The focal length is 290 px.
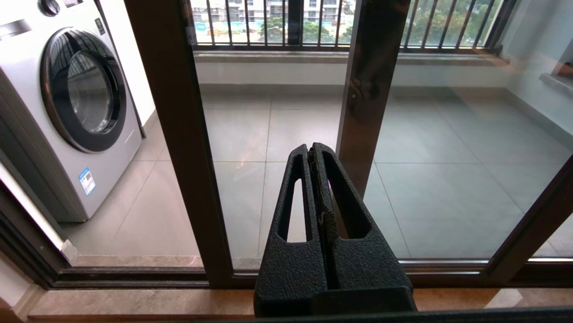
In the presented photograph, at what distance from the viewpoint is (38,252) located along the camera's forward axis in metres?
0.91

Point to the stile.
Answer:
(179,135)

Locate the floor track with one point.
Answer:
[134,274]

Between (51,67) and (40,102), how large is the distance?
12.6cm

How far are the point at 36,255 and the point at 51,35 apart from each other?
2.347 feet

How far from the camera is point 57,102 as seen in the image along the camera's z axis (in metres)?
0.96

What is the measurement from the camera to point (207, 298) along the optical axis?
962 mm

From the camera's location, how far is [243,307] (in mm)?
945

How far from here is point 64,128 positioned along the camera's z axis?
1.00 metres

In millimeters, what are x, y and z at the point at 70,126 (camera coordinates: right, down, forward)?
(-777, -138, 1024)

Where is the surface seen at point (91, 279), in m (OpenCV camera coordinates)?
(-0.694, 0.406, 1.015)

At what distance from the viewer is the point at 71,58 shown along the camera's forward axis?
1008 mm

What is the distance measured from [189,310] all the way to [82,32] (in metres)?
1.06

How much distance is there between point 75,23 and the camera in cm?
102.9

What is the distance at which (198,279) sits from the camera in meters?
1.00

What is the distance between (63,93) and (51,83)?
55mm
